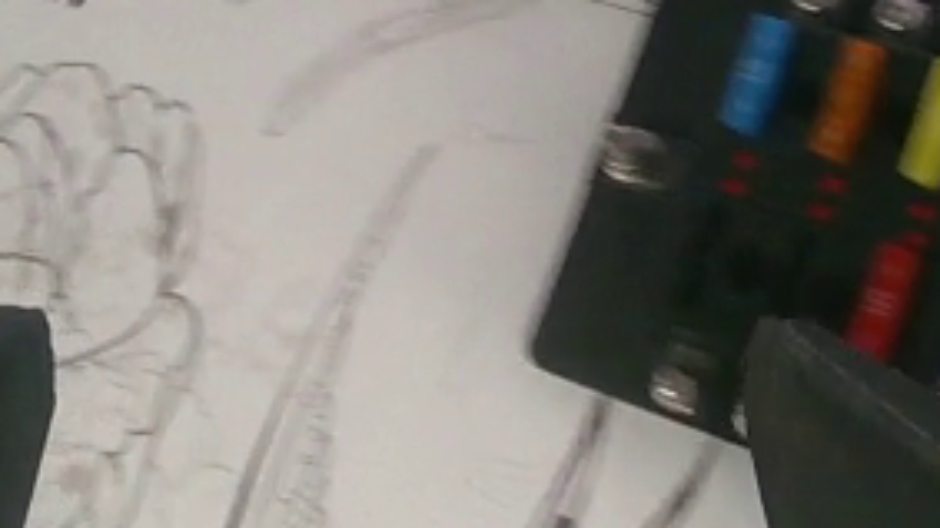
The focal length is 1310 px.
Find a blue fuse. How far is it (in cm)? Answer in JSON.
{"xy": [772, 38], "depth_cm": 21.5}
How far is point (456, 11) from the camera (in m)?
0.274
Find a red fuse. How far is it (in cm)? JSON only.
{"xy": [888, 293], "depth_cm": 19.8}
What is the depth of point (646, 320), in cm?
23.4
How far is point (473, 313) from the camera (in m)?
0.257
